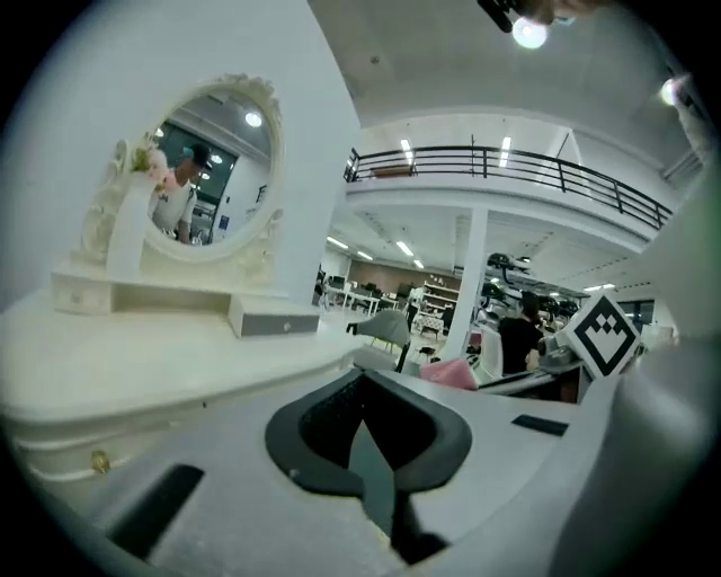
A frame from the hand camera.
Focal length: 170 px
The depth at pixel (296, 152) is 0.61m.
The distance from the camera to pixel (474, 333) is 2.04m.
From the viewpoint of this photo, pixel (471, 347) is 2.07m away.
Ranking pixel (434, 162) and pixel (285, 309) by depth, the farther comes out as pixel (434, 162).
Between pixel (433, 133) and pixel (493, 178), the one more in the foreground is pixel (493, 178).
Pixel (285, 309) lies at a distance from pixel (433, 133) of about 4.82m.
